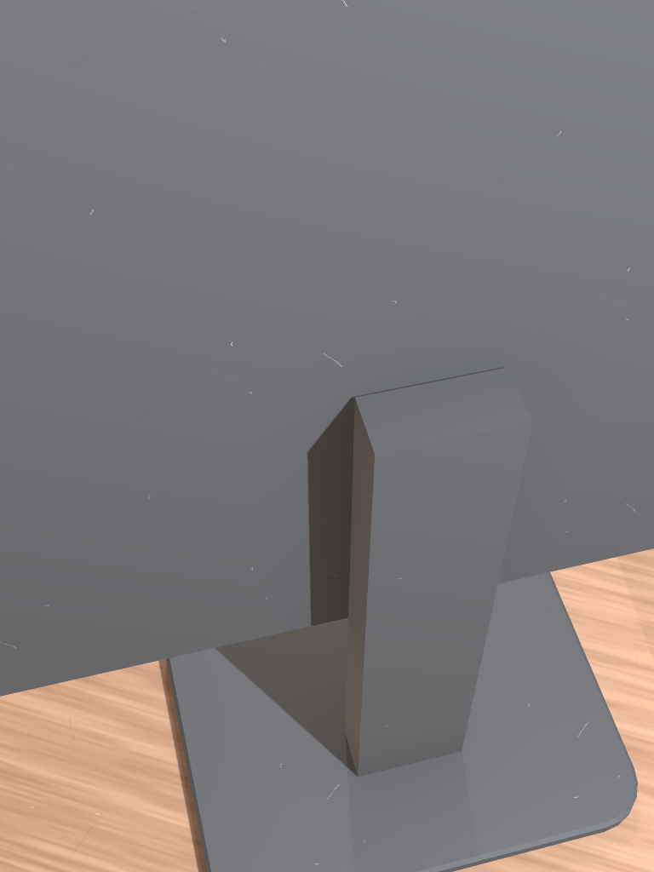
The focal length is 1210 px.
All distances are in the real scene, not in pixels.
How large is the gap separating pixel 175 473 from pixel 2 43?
0.585 ft

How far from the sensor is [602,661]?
0.66m

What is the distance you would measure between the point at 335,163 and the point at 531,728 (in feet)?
1.26

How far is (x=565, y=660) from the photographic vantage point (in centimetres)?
65.1

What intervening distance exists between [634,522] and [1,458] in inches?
11.04

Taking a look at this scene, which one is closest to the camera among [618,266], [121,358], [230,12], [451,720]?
[230,12]

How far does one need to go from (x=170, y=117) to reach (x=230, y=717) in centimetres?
39.5

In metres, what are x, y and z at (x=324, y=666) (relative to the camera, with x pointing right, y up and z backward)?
(-0.002, -0.123, -0.649)

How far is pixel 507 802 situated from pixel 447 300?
0.32 metres

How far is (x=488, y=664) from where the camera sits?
64.9 cm

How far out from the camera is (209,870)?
1.913 ft

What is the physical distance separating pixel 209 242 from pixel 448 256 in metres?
0.08

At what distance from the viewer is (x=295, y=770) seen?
0.61 metres

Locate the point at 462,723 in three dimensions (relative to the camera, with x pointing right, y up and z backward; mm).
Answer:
(66, -140, -591)

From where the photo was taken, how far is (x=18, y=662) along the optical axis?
0.49m

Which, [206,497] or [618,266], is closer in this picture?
[618,266]

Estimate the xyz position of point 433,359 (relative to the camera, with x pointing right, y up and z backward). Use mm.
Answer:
(36, 26, -410)

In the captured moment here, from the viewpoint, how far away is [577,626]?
67.5cm

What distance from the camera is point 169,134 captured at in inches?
12.27

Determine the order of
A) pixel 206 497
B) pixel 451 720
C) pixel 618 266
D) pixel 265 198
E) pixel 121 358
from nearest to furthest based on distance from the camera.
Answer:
pixel 265 198 < pixel 121 358 < pixel 618 266 < pixel 206 497 < pixel 451 720

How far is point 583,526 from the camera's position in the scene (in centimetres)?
52.5

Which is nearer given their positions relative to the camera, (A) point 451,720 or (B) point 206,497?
(B) point 206,497
